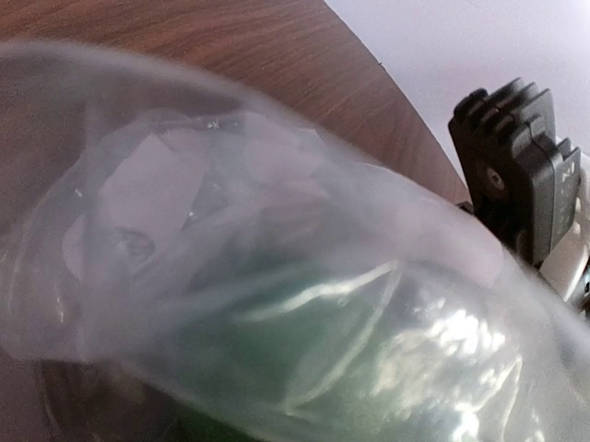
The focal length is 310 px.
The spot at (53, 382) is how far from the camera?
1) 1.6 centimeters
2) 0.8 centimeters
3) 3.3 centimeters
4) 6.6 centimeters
4

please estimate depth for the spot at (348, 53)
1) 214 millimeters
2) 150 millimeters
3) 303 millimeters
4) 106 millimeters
3

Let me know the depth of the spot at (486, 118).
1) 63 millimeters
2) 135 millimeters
1

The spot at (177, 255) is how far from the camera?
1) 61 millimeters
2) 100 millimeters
2

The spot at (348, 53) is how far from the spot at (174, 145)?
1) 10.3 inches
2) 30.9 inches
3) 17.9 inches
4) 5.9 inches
1

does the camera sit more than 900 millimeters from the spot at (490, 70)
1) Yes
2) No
2

